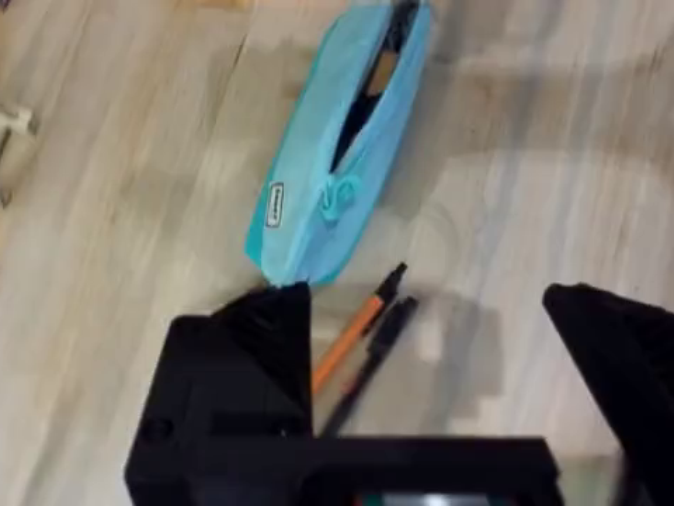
If I'm looking through this camera, how far away is the spot at x=600, y=465 (meters)?
About 0.390m.
If I'm looking through this camera, how far away is the spot at x=395, y=174 (meters)?
About 0.420m.
If I'm looking through this camera, how far away is the spot at x=544, y=388 (meters)?
About 0.397m.
If I'm looking through this camera, how far away is the spot at x=219, y=73 (meters)?
About 0.430m.
If I'm looking through this camera, how far away is the spot at x=534, y=155 (meters)?
About 0.423m.
If I'm looking through this camera, how far away is the spot at x=159, y=305 (meters)?
About 0.401m.
how far between the spot at x=395, y=174 and the spot at x=219, y=73
[meters]
About 0.171m.
